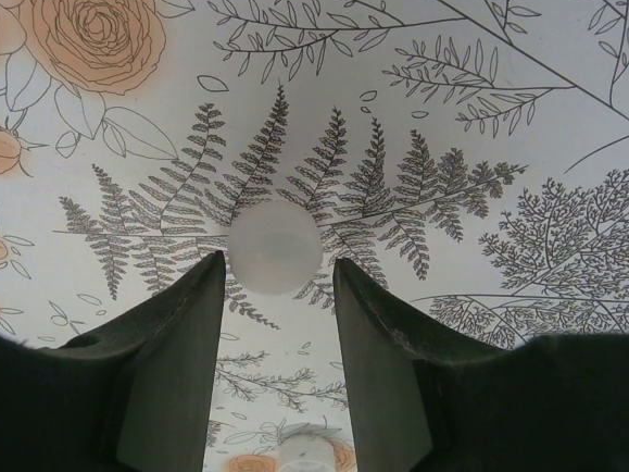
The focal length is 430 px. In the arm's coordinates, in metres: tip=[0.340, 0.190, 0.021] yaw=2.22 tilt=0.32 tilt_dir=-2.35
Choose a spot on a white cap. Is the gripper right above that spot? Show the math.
White cap: at (275, 244)
Going straight down, the gripper lands at: (278, 263)
Offset right in the picture ≈ -0.001 m
Offset up in the picture ≈ 0.007 m
Picture right, in the arm's axes = (cos(yaw), sin(yaw)) = (cos(2.22), sin(2.22)) = (-0.605, 0.797)
Picture up, in the arm's axes = (-sin(yaw), cos(yaw)) = (-0.797, -0.605)
Move = offset right × picture right + offset up × picture up = -0.001 × (-0.605, 0.797) + 0.007 × (-0.797, -0.605) = (-0.005, -0.005) m
New position = tip + move = (0.340, 0.190) + (-0.005, -0.005) = (0.335, 0.185) m
Length of the move = √((-0.005)² + (-0.005)²) = 0.007 m
Lined up (within 0.02 m)? 0.007 < 0.02, so yes
